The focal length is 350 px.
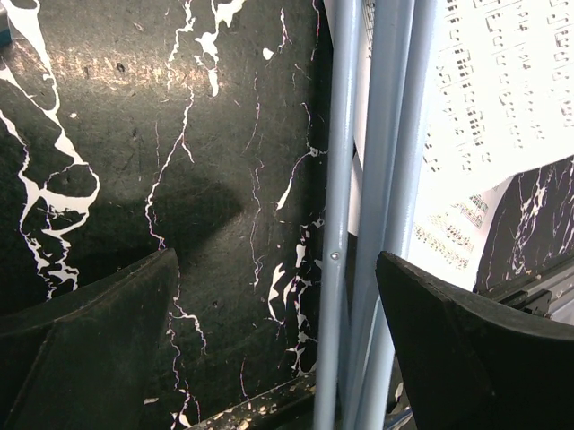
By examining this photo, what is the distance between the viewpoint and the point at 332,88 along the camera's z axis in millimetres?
183

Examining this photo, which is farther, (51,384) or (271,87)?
(271,87)

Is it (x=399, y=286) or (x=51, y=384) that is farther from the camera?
(x=399, y=286)

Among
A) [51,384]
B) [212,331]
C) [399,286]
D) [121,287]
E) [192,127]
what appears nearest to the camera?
[51,384]

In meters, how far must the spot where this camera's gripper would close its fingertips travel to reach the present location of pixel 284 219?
0.052

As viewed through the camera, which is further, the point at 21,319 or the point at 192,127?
the point at 192,127

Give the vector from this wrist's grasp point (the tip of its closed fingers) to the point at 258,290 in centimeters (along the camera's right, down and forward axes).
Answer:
(-1.0, 2.3, 4.9)

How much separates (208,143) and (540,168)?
1.317ft

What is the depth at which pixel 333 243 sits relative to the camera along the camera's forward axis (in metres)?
0.191

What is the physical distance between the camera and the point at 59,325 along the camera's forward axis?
71mm

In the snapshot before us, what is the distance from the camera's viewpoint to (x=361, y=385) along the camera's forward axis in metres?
0.205

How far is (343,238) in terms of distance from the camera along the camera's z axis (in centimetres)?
19.1

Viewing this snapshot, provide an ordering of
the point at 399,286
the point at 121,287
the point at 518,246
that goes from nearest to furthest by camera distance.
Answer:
1. the point at 121,287
2. the point at 399,286
3. the point at 518,246

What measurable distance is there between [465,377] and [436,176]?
179 mm

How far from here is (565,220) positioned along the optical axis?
480 millimetres

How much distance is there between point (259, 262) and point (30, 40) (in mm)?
136

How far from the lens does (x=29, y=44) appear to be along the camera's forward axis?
11.9cm

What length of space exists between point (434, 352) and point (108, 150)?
5.35 inches

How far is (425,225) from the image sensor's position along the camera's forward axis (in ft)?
0.919

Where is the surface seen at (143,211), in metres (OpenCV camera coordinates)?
(-0.060, -0.003, 0.153)

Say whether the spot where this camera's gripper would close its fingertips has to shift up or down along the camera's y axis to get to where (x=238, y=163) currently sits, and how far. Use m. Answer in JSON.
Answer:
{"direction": "up", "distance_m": 0.045}

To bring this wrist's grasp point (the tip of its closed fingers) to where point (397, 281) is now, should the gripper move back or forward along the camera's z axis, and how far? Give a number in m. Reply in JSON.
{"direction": "back", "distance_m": 0.024}

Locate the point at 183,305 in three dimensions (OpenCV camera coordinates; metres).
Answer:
(-0.048, 0.043, 0.173)

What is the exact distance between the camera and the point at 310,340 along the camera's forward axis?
232 millimetres

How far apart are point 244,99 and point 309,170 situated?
5.6 cm

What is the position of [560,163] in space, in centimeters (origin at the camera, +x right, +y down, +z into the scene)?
(34.3, -6.7, 42.4)

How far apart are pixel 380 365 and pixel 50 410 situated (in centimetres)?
16.6
